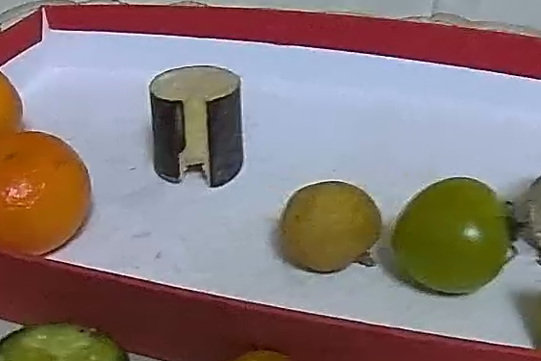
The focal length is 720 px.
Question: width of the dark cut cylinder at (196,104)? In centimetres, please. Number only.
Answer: 3.3

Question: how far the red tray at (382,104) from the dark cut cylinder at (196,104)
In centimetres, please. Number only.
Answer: 10.2

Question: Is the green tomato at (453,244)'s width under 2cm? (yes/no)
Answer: No

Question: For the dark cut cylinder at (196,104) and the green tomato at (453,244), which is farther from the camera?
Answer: dark cut cylinder

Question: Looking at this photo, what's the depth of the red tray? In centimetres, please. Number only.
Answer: 31.3

